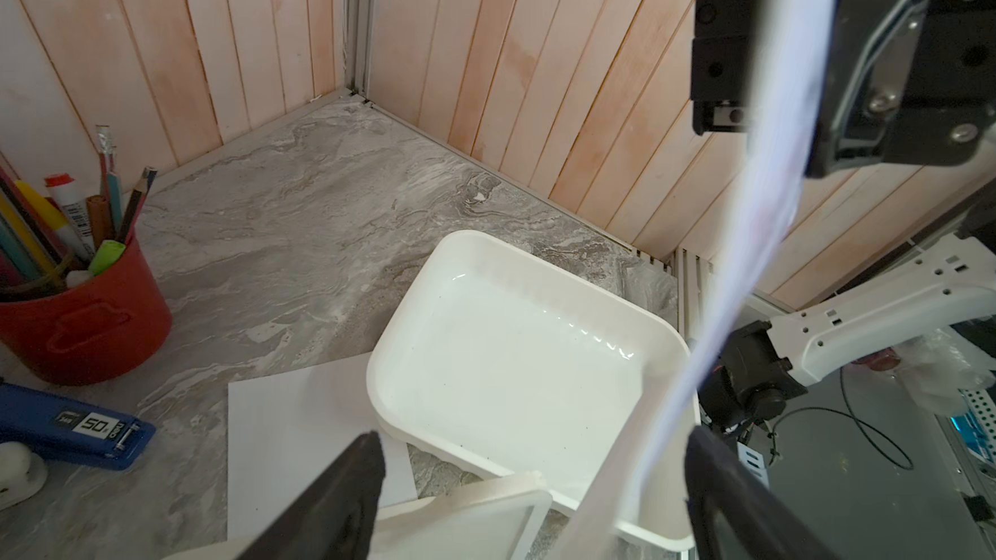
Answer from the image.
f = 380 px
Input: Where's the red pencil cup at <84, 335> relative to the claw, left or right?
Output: Left
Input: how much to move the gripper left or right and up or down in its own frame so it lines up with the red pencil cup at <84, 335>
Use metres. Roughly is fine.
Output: 0.33 m left; 0.10 m down
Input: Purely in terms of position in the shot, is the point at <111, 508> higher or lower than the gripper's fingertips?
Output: Lower
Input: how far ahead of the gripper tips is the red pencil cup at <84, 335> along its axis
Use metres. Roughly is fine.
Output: 0.15 m
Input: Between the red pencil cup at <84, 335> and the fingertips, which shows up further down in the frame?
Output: The fingertips
